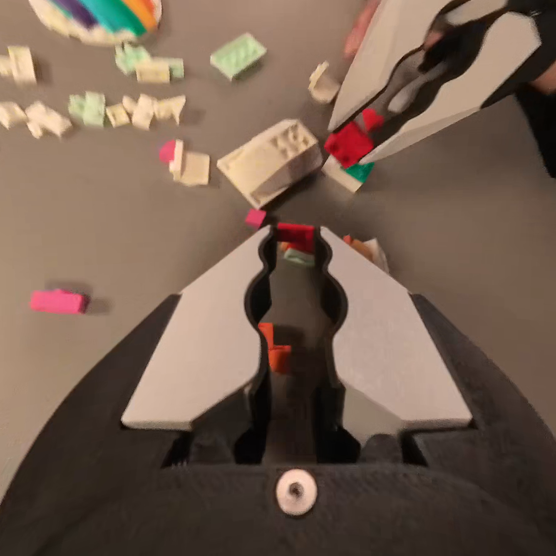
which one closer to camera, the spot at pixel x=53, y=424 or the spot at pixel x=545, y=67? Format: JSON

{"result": "spot at pixel x=53, y=424"}

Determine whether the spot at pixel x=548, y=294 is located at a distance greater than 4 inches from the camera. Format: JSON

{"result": true}

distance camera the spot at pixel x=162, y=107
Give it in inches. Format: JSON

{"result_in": 6.6}

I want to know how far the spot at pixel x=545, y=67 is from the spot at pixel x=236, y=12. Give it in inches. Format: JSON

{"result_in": 7.0}

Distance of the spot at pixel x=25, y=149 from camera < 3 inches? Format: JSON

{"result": false}

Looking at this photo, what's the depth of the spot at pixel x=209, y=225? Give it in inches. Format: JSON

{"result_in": 6.5}

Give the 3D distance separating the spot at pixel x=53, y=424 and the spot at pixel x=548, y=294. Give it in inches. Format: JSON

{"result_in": 10.3}

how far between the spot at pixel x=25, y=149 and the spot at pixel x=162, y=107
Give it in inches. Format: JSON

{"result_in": 2.5}

